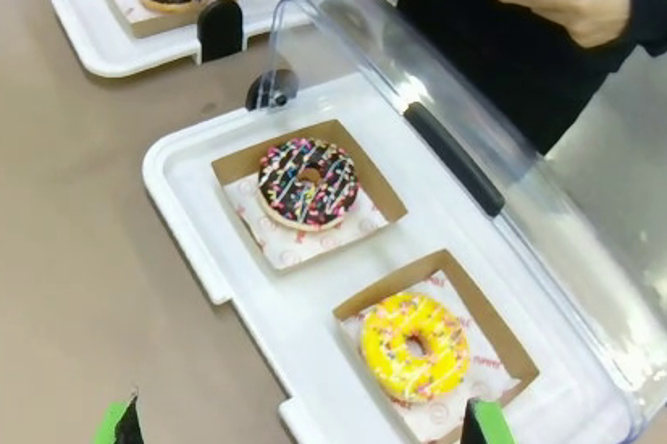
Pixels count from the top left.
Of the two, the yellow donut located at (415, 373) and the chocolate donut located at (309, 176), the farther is the chocolate donut.
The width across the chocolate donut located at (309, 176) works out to 9.0 cm.
